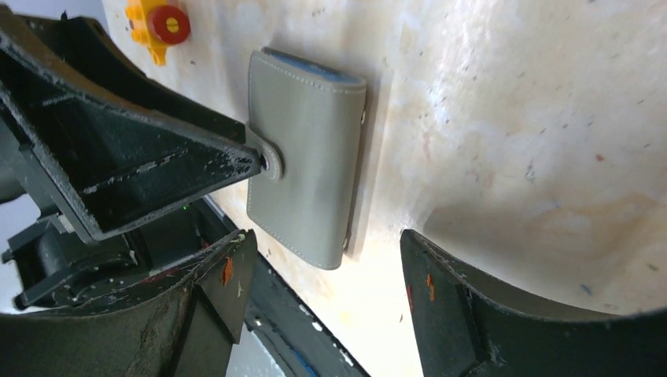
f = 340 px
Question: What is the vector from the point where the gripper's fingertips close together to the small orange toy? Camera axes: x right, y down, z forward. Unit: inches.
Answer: -4.9, -5.7, 3.8

